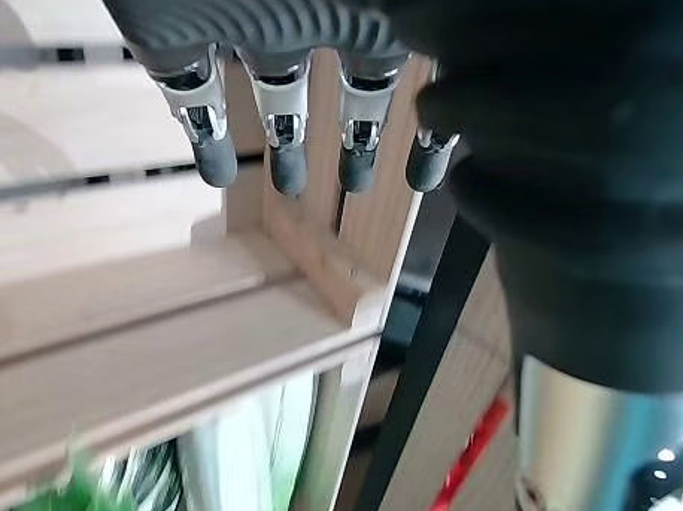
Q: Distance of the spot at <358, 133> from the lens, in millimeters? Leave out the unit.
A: 161
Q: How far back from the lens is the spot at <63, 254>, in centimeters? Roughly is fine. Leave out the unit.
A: 29
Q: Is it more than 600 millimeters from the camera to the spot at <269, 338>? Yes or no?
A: No.
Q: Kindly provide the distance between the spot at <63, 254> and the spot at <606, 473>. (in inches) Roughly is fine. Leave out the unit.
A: 12
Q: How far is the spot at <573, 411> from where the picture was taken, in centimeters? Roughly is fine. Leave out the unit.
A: 6
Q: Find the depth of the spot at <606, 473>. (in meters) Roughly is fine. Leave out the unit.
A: 0.06
